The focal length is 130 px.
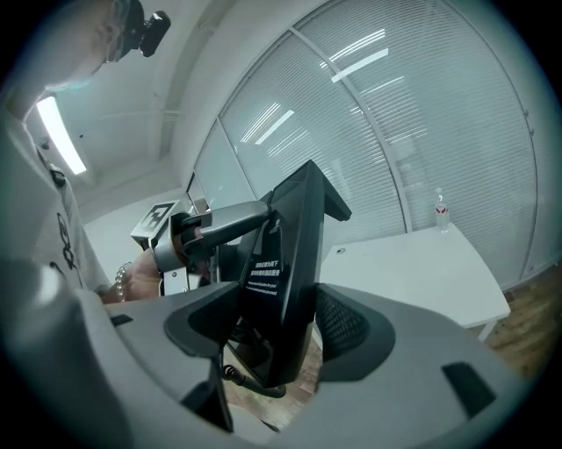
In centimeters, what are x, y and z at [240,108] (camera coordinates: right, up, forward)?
(-39.0, 107.6, 100.0)

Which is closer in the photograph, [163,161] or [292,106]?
[292,106]

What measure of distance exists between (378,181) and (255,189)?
1.029 metres

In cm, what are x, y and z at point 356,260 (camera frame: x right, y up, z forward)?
(42.9, -22.3, 67.9)

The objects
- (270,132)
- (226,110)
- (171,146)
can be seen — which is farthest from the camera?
(171,146)

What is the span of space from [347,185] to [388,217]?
0.342 m

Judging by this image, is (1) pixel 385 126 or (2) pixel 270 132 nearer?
(1) pixel 385 126

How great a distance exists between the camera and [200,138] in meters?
1.505

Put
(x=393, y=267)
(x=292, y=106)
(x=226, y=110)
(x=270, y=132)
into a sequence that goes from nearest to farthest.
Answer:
(x=393, y=267) → (x=292, y=106) → (x=270, y=132) → (x=226, y=110)

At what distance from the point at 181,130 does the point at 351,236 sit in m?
3.039

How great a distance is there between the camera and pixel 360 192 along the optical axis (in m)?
0.768

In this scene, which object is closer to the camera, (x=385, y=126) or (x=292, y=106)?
(x=385, y=126)

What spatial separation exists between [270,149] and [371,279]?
111.8 centimetres

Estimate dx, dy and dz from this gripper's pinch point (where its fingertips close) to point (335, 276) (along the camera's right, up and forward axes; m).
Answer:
(0.297, -0.241, 0.543)

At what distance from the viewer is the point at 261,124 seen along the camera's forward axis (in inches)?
37.85

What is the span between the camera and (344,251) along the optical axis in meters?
0.829

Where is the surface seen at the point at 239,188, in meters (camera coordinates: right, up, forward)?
(-0.462, 0.369, 1.396)

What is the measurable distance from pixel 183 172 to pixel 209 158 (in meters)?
1.220

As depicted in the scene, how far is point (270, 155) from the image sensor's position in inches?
40.90

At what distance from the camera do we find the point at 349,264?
68.6 cm

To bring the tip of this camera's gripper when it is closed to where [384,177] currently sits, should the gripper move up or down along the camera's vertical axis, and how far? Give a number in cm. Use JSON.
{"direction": "up", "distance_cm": 31.5}

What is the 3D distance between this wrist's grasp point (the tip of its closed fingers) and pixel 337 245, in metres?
0.997

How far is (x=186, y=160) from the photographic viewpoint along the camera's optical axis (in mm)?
1974

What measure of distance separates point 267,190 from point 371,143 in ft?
2.921

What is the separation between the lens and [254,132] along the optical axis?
103.1 cm

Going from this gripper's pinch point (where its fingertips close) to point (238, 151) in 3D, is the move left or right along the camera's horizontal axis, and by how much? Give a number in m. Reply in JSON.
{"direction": "left", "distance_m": 0.424}

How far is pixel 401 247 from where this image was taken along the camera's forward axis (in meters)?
0.565
